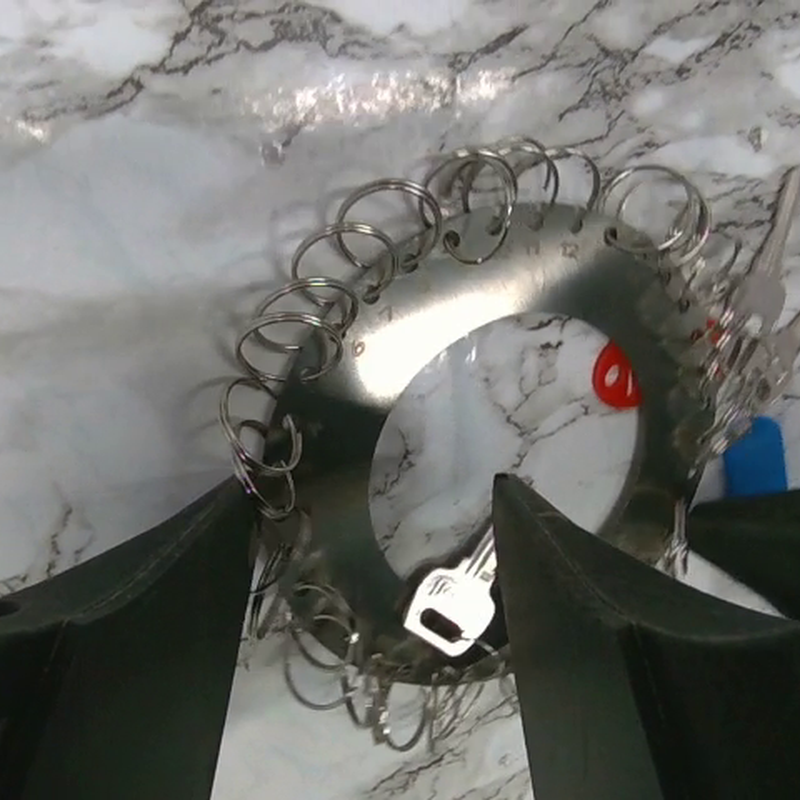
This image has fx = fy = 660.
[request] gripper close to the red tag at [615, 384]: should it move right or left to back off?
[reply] Left
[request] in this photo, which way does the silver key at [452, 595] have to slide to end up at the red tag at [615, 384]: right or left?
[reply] Right
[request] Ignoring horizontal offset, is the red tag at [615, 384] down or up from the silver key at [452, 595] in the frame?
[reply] Up
